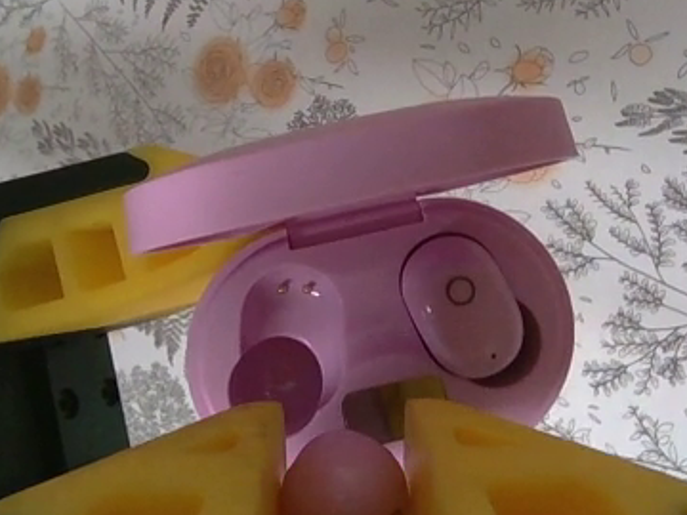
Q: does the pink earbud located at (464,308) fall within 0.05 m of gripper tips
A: Yes.
